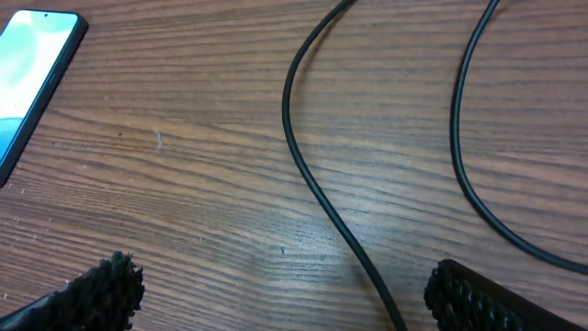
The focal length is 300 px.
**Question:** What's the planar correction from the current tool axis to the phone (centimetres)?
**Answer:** 21.4 to the left; 6.5 up

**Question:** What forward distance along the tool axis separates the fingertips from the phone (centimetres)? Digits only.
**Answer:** 20.0

